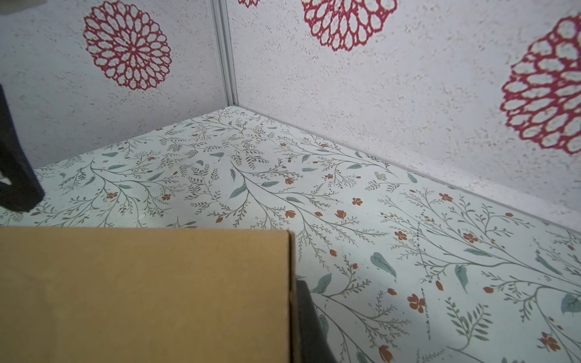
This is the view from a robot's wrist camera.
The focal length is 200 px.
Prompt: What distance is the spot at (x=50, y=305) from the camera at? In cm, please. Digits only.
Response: 6.6

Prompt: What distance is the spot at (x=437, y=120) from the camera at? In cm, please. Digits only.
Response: 36.9

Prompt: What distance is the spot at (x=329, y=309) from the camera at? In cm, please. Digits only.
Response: 20.4

